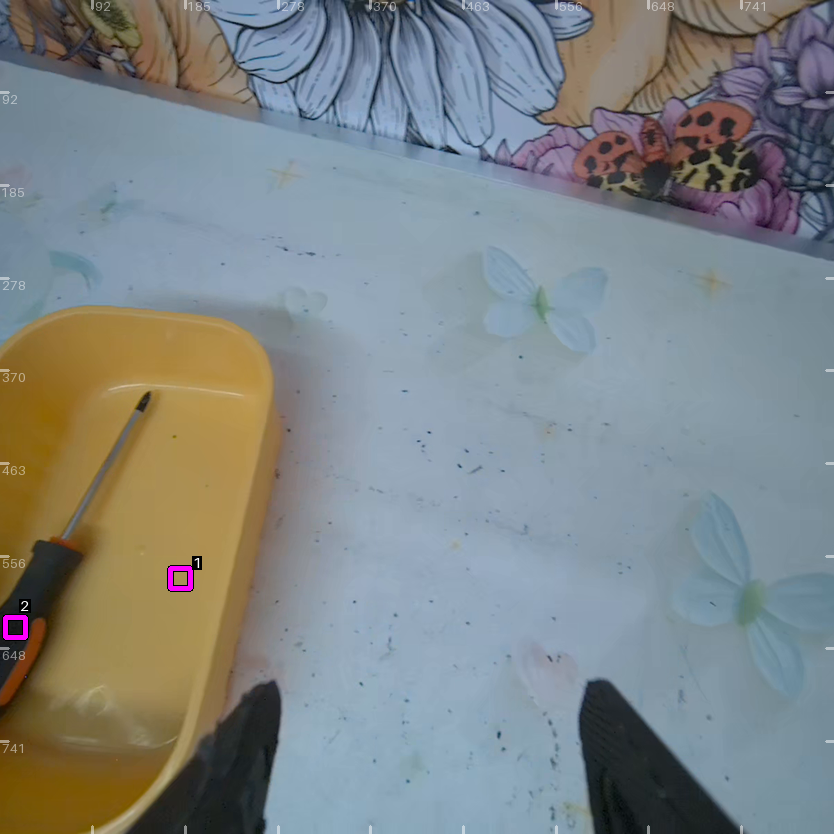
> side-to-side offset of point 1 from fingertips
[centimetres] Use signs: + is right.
-15.0
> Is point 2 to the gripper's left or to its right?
left
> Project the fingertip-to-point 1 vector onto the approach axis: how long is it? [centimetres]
15.7
